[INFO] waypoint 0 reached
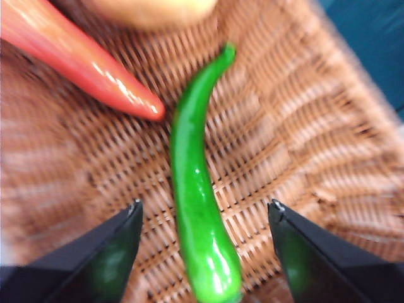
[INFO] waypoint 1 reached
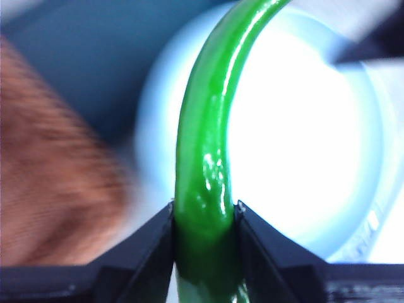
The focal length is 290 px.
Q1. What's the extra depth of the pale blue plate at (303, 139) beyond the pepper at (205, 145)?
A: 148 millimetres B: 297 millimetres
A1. A

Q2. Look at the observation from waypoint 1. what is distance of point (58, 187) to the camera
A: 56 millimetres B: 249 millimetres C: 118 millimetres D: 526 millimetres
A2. B

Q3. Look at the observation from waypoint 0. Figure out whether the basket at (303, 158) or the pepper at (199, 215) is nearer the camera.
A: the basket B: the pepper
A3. B

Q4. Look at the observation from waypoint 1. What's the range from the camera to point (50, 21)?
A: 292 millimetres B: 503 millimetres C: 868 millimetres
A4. A

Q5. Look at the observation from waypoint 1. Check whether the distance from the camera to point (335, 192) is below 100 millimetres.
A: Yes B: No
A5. B

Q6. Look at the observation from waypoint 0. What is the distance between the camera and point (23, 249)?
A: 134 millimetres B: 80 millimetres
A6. A

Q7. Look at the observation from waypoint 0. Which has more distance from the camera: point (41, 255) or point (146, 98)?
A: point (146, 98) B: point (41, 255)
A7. A

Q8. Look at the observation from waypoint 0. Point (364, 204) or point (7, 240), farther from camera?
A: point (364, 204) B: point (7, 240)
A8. A

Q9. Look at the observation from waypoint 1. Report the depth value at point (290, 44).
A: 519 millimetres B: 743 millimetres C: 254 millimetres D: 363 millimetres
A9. C

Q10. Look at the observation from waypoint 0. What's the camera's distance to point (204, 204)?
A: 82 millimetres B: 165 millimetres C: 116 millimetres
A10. B

